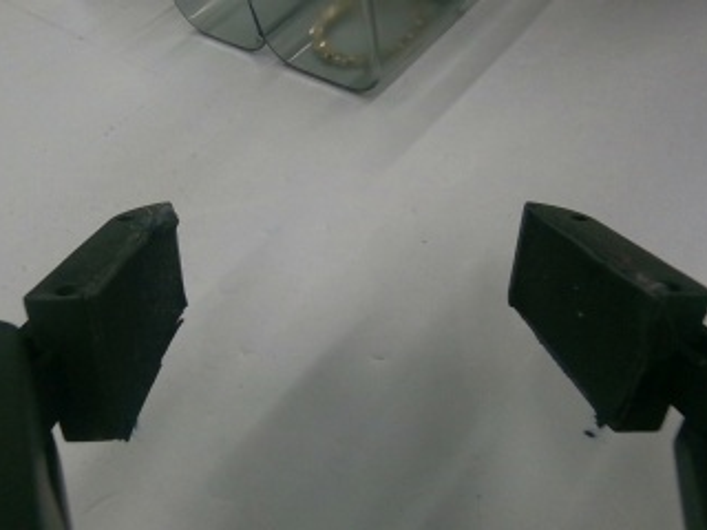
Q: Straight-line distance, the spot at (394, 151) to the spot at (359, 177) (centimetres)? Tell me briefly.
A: About 1.6 centimeters apart.
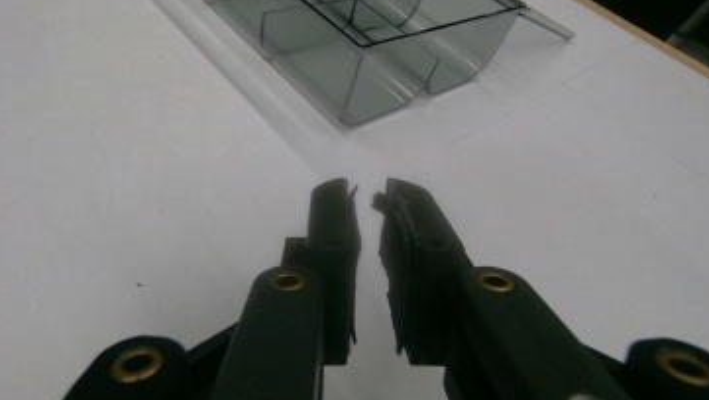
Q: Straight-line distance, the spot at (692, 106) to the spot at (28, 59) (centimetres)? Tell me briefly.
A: About 40.2 centimeters apart.
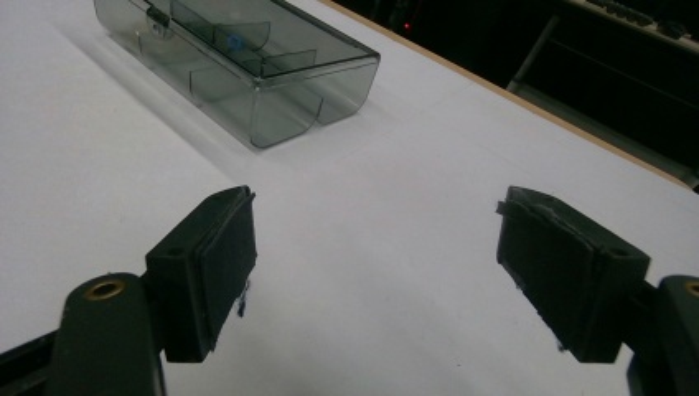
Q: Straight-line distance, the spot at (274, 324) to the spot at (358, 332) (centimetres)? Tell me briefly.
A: About 3.6 centimeters apart.
